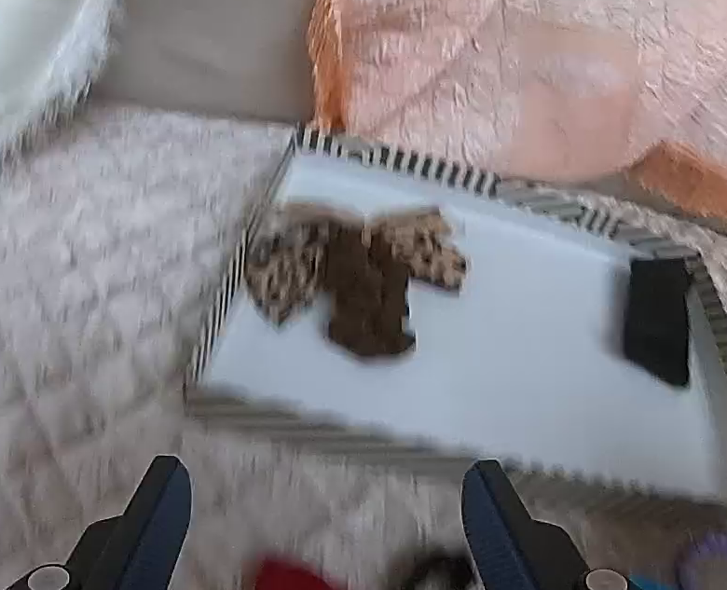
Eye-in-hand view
Farther one, pixel <11, 391> or pixel <671, 357>? Pixel <671, 357>
I need the actual distance from pixel <621, 542> to pixel <171, 273>, not the on-screen one. I need it in centimeters. About 29.6 centimeters
Identify whichever of pixel <297, 377> and pixel <425, 300> lies farther from the camera. Pixel <425, 300>
Compute the norm of the vector from pixel <425, 300> to pixel <11, 391>. I need it in centimeters. About 23.9 centimeters
